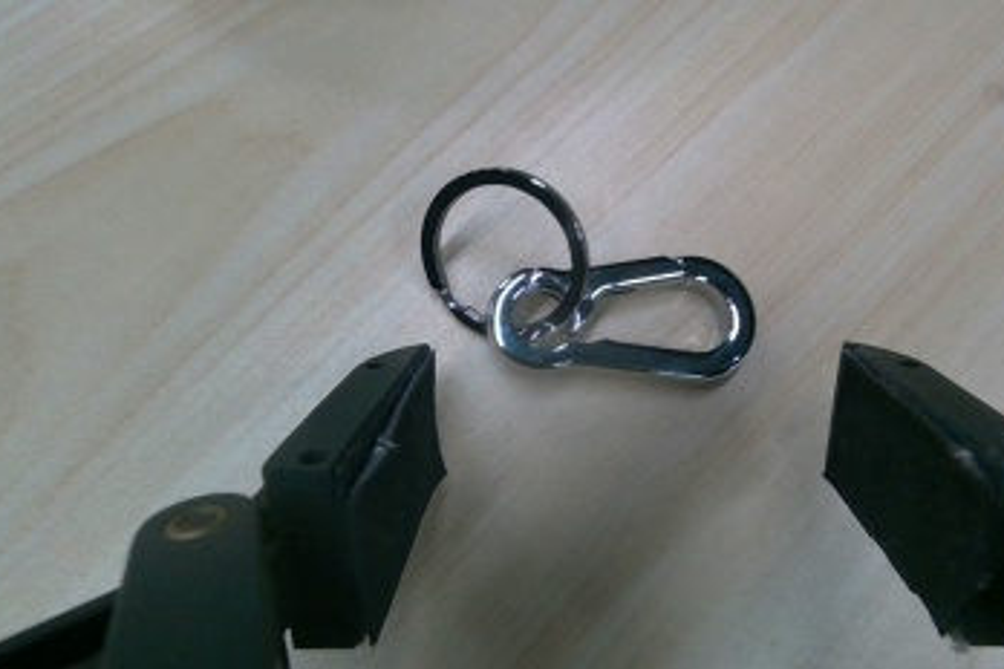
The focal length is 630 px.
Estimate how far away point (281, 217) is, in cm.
11.5
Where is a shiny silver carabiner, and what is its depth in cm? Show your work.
Position in the image: (662, 272)
Edge pixels: (489, 318), (754, 318)
Apparent span = 754 - 489 = 265 px
Actual span: about 4.9 cm
Distance from the camera = focal length * actual span / apparent span = 630 * 4.9 / 265 = 11.6 cm
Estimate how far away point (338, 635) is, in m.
0.07
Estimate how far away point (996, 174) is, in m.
0.14
